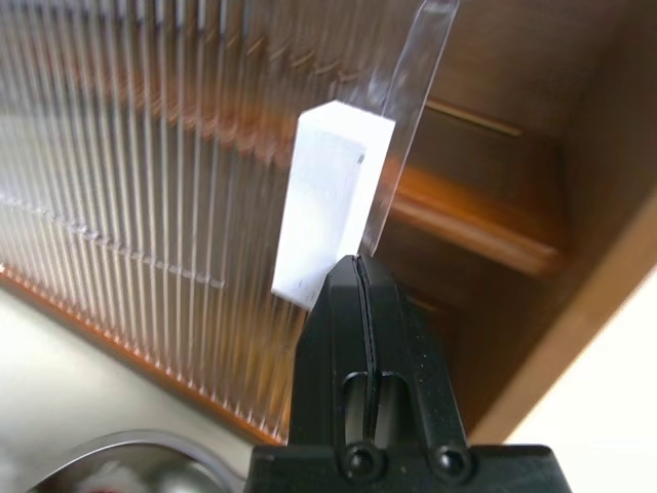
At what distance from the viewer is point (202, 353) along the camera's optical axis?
0.205 m

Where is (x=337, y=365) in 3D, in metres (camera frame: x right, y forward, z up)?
(0.002, 0.070, -0.021)

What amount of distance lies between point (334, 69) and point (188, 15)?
0.055 meters

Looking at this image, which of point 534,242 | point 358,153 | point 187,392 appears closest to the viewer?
point 358,153

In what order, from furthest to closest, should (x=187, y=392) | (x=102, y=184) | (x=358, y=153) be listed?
1. (x=187, y=392)
2. (x=102, y=184)
3. (x=358, y=153)

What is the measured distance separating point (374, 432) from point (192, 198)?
0.108 metres

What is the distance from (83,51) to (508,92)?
219mm

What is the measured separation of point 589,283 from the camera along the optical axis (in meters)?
0.101

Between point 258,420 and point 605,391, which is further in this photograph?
point 258,420

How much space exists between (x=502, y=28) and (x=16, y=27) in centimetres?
23.2

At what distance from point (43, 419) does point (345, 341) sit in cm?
21.8

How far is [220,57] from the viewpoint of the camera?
0.117 metres

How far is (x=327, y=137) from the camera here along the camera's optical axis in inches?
3.41

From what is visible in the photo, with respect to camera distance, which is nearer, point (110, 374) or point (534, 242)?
point (534, 242)

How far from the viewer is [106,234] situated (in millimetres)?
187

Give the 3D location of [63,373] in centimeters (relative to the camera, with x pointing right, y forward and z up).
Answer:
(-15.0, 23.1, -7.3)

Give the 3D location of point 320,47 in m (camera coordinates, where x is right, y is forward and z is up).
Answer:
(-0.001, 0.093, 0.046)

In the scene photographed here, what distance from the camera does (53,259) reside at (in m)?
0.223

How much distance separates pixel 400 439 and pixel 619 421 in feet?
0.399

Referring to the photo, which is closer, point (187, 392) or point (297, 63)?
point (297, 63)

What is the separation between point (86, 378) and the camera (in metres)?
0.230

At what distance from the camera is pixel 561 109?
0.750ft

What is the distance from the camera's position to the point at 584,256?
0.106 meters
